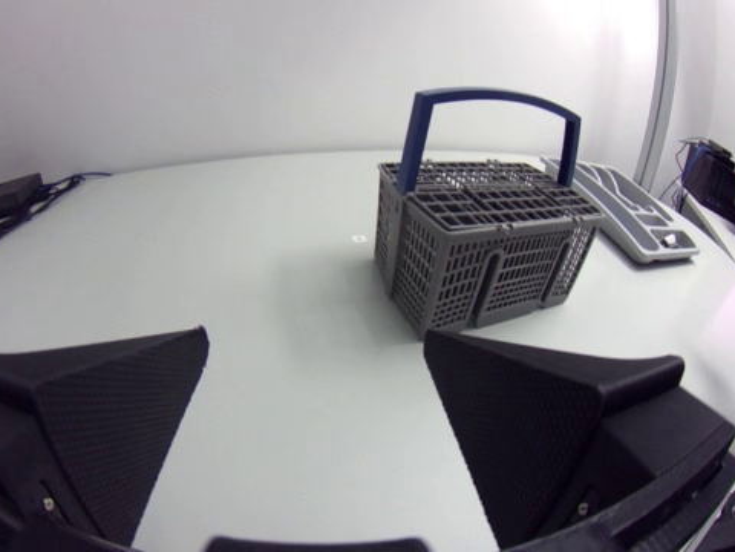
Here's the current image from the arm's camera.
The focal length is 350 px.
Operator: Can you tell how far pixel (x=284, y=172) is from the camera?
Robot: 63.2 centimeters
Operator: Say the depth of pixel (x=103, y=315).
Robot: 29.5 centimeters
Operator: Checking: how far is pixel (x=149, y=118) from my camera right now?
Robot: 57.7 centimeters
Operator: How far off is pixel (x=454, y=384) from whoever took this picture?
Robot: 10.2 centimeters
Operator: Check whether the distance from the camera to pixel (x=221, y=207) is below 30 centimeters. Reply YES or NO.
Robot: NO
